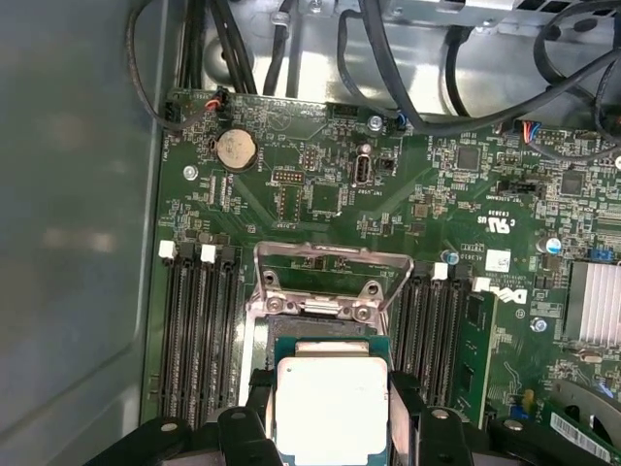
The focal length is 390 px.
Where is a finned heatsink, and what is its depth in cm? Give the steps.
Pixel: (593, 305)
Edges: (592, 262), (592, 344)
Apparent size = 344 - 262 = 82 px
Actual size ≈ 4.3 cm
Depth = focal length × actual size / apparent size = 390 × 4.3 / 82 = 20.5 cm
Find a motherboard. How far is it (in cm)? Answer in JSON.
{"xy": [319, 194], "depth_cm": 20.6}
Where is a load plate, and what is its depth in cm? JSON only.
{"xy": [335, 277], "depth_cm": 20.8}
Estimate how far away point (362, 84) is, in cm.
21.8
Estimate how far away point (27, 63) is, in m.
0.10
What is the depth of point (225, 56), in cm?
21.5
